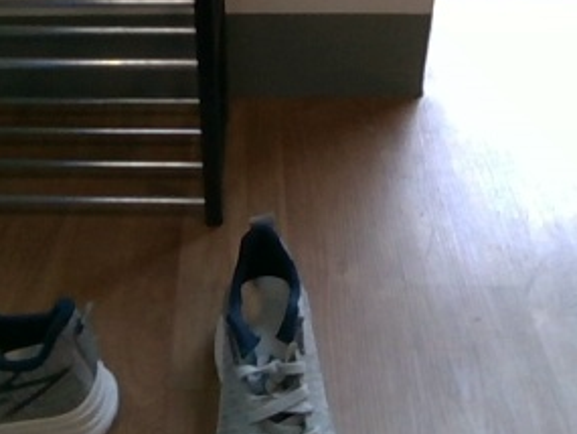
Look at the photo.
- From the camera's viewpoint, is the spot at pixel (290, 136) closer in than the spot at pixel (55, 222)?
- no
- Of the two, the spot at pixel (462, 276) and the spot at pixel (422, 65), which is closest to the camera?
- the spot at pixel (462, 276)
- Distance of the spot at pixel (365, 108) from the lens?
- 103.6 centimeters
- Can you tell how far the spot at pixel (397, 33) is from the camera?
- 96.3 centimeters
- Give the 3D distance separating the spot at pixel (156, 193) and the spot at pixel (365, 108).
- 30.5 centimeters
